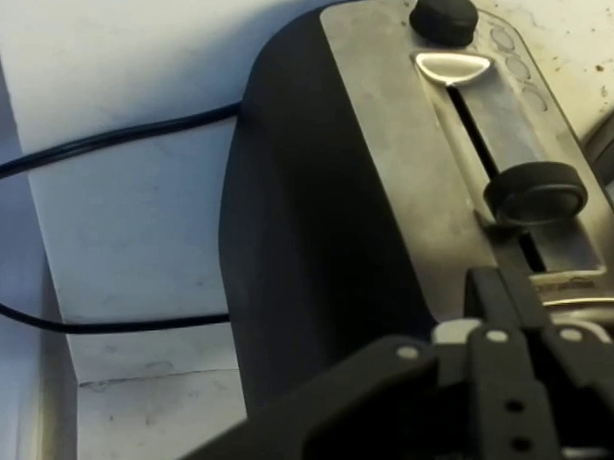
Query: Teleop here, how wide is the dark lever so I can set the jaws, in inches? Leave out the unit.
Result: 0.9
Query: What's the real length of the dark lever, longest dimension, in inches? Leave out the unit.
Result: 1.3
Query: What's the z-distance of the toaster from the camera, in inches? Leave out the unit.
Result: 9.5
